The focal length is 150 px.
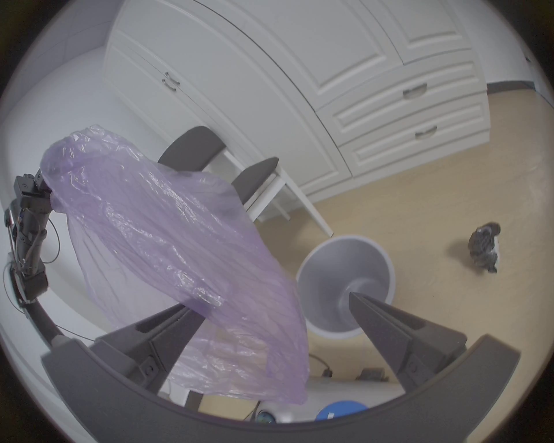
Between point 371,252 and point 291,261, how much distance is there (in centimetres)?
49.0

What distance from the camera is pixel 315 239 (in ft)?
2.42

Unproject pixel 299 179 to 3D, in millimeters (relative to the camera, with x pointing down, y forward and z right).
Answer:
(-236, 809, 124)

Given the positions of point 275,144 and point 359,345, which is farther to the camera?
point 275,144

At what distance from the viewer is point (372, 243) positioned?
0.29 meters

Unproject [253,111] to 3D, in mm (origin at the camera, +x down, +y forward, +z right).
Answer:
(-486, 565, -103)

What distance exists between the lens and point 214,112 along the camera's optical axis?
59.2cm

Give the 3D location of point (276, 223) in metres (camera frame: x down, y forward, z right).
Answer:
(0.009, 1.075, 0.001)

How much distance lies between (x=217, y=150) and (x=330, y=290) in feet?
2.59

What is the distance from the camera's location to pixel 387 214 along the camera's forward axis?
536 millimetres

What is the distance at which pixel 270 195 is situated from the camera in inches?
19.43

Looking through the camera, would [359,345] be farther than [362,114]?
No

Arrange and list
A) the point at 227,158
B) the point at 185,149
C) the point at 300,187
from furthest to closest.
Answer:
the point at 300,187 → the point at 227,158 → the point at 185,149

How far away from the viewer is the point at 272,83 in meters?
0.45

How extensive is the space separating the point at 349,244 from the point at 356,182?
51.8cm

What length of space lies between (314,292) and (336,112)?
64.6cm

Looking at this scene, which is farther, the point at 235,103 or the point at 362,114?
the point at 235,103

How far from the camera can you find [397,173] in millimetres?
597

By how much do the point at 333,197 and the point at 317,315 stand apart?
0.66 meters

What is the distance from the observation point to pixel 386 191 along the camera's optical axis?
0.60 metres

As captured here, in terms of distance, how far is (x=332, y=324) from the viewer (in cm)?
33.5

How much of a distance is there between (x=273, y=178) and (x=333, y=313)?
0.49 meters

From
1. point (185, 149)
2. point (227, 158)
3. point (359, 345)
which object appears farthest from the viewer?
point (227, 158)
